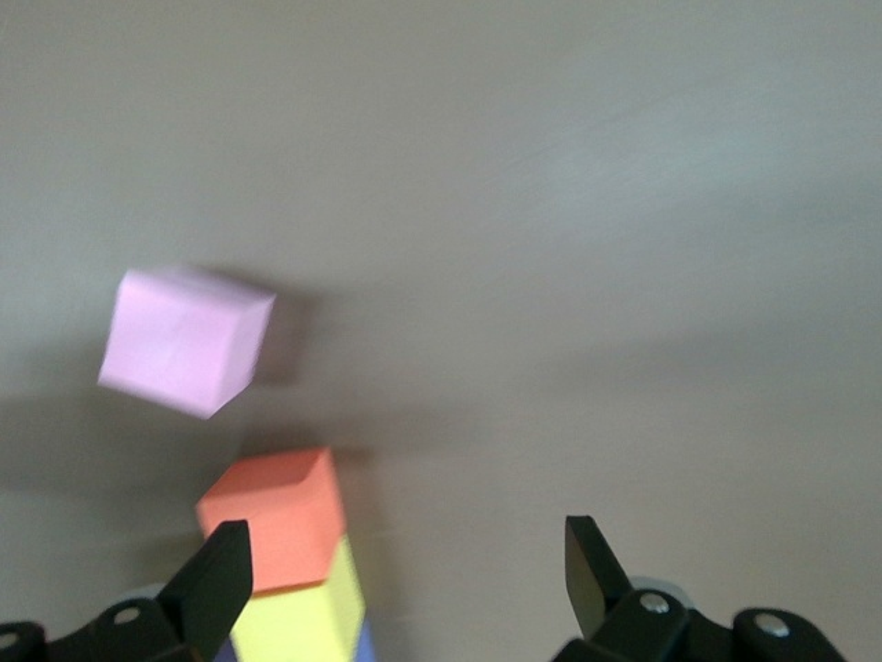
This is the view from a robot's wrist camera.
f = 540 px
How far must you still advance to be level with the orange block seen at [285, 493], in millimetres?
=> About 128 mm
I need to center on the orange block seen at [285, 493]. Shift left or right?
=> Left
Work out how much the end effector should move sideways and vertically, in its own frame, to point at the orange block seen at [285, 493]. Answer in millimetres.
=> 76 mm to the left / 44 mm down
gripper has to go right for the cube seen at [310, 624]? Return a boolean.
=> False
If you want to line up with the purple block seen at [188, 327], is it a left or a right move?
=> Left
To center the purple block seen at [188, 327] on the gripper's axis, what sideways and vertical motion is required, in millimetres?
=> 121 mm to the left / 49 mm up
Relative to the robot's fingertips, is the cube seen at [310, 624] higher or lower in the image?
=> Lower
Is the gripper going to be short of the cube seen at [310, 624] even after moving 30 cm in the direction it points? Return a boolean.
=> False
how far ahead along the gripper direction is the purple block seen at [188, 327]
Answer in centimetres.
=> About 11.9 cm
